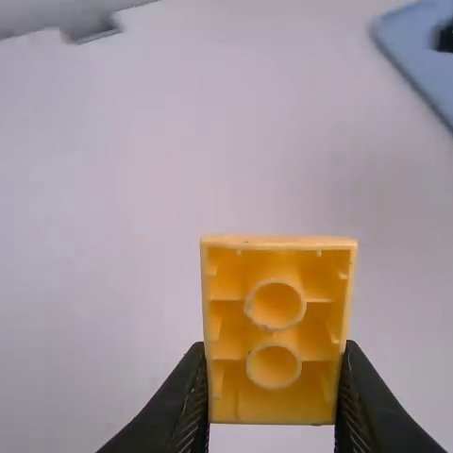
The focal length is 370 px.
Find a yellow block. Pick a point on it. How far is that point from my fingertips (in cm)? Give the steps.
Where the fingertips would meet: at (265, 363), depth ~ 9.5 cm
Yellow block: at (274, 270), depth ~ 7.9 cm
Forward = object depth - fingertip depth = 7.9 - 9.5 = -1.6 cm
Right of the fingertips ~ 0.2 cm
Down from the fingertips ~ -2.6 cm
Straight-line distance = sqrt(forward**2 + right**2 + down**2) = sqrt((-1.6)**2 + 0.2**2 + (-2.6)**2) = 3.1 cm
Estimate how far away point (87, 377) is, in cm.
29.6
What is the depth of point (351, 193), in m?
0.43
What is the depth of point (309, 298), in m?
0.08
